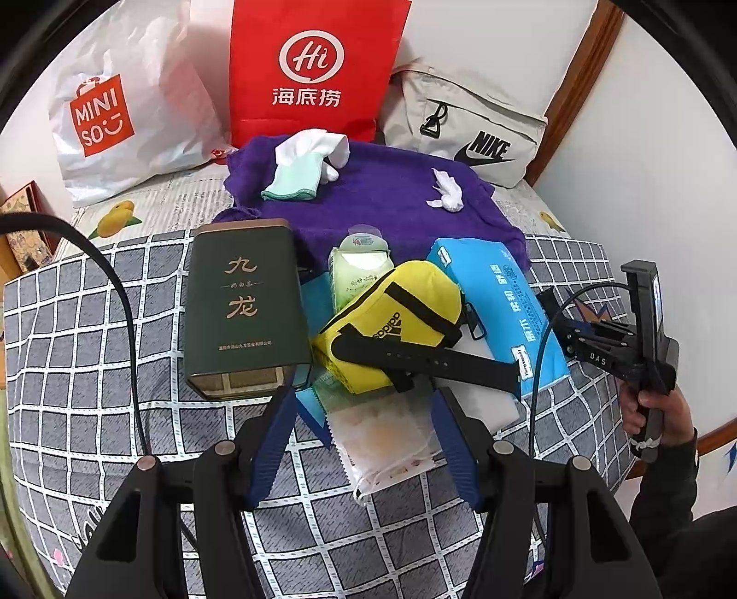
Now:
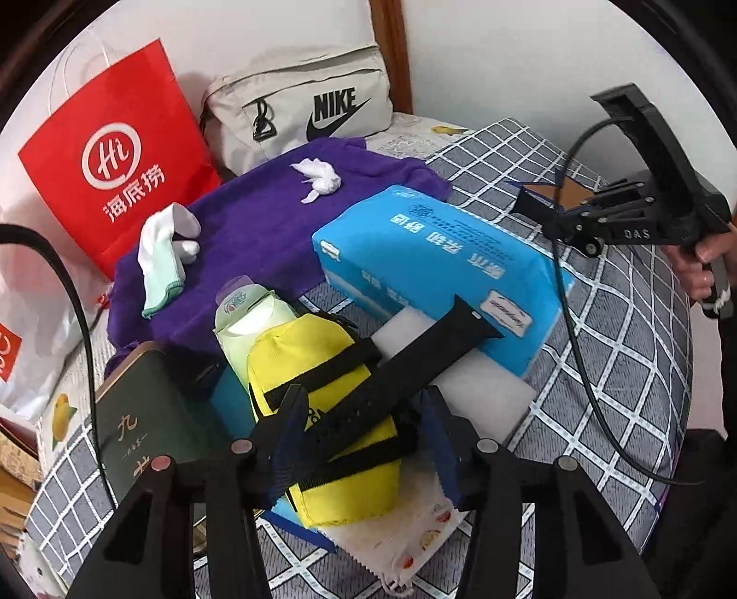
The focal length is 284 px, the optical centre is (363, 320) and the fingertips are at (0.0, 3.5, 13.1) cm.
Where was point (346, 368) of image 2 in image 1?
[435, 327]
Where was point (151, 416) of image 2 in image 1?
[273, 273]
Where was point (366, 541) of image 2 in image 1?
[359, 449]
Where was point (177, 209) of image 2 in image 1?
[344, 141]
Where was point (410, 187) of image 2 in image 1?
[509, 250]
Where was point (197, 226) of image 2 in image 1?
[344, 162]
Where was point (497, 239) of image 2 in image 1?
[541, 321]
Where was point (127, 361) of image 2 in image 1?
[260, 222]
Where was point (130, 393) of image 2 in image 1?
[256, 245]
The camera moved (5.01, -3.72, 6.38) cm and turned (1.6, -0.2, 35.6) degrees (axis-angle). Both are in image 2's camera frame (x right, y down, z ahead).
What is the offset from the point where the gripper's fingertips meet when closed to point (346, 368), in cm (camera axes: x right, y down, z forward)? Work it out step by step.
Match in image 1: (435, 327)
Lens distortion: small
With the camera's turn undone = (435, 327) rotated by (-1.6, 0.2, -35.6) degrees = (429, 291)
Disparity in x = 429 - 346 = 83 px
Pixels from centre = 429 - 363 = 66 px
Depth = (focal length · move right - pixels from centre · move ahead) / disparity = (284 · 5.01 - 66 · 6.38) / 83 = (1422.84 - 421.08) / 83 = 1001.76 / 83 = 12.1 cm
Right of the camera = (x - centre x) · depth / focal length = (346 - 363) · 12.1 / 284 = -0.7 cm
Down from the camera = (y - centre y) · depth / focal length = (368 - 320) · 12.1 / 284 = 2.0 cm
Offset = (right, down, depth) - fingertips = (-0.7, 2.0, 12.1) - (0.0, 3.5, 13.1) = (-0.7, -1.5, -1.0) cm
Between the fingers? maybe
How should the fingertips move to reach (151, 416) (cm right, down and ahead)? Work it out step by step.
Match in image 1: (273, 273)
Lens distortion: too large to triangulate
Depth ≈ 11.5 cm
Right of the camera ≈ -11.5 cm
Down from the camera ≈ 5.2 cm
Offset = (right, down, depth) - fingertips = (-11.5, 5.2, 11.5) - (0.0, 3.5, 13.1) = (-11.5, 1.7, -1.6) cm
Between the fingers? no
